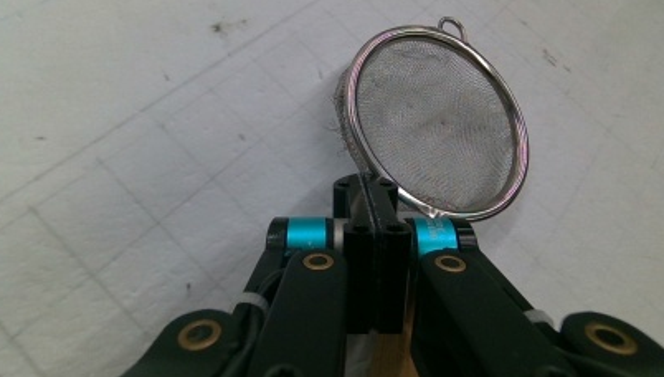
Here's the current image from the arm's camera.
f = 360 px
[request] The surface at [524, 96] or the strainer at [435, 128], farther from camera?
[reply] the surface at [524, 96]
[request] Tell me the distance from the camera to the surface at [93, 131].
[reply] approximately 10.4 cm
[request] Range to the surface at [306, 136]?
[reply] approximately 12.1 cm
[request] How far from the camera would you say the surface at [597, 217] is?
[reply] approximately 14.0 cm
